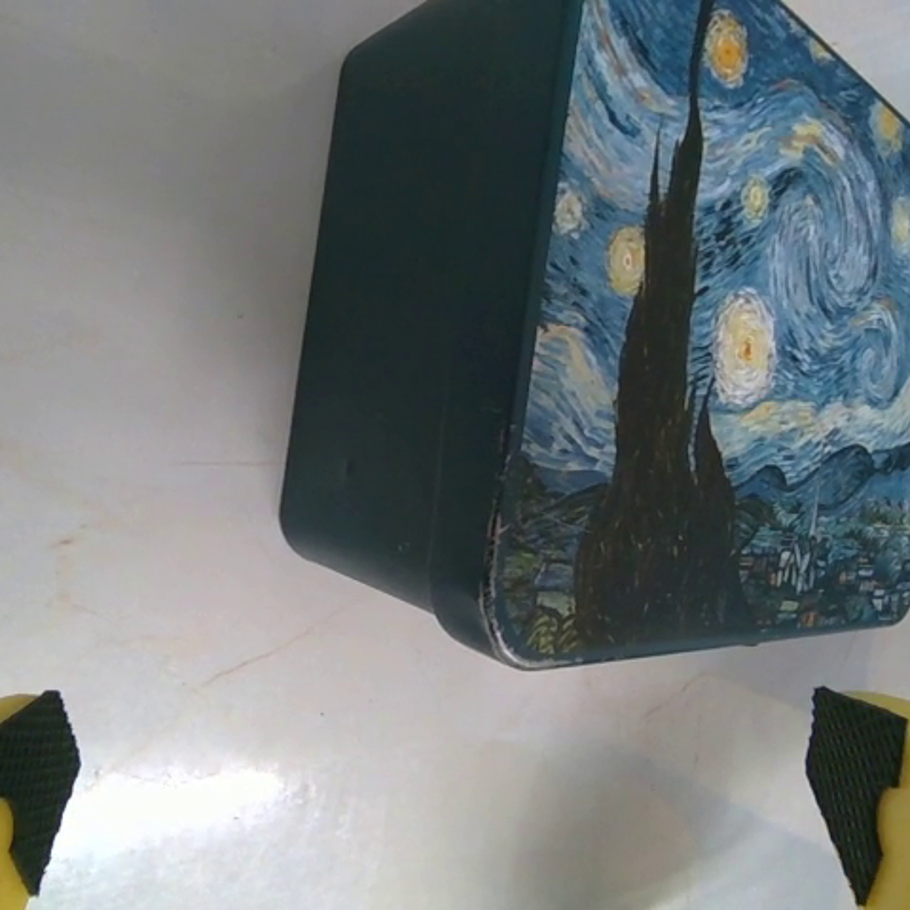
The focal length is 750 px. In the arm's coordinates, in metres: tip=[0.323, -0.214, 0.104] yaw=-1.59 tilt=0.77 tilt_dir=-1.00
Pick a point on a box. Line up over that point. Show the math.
Box: at (626, 361)
Where the gripper would land: (190, 591)
Offset right in the image ≈ 0.048 m
Offset up in the image ≈ 0.047 m
Image right, in the arm's axes = (cos(yaw), sin(yaw)) = (cos(-1.59), sin(-1.59)) = (-0.019, -1.000)
Image up, in the arm's axes = (-sin(yaw), cos(yaw)) = (1.000, -0.019)
Move = offset right * image right + offset up * image up = 0.048 * (-0.019, -1.000) + 0.047 * (1.000, -0.019) = (0.046, -0.049) m
New position = tip + move = (0.323, -0.214) + (0.046, -0.049) = (0.369, -0.263) m
Length of the move = sqrt(0.046^2 + (-0.049)^2) = 0.067 m
Lined up before the move (within 0.02 m)? 0.067 >= 0.02, so no
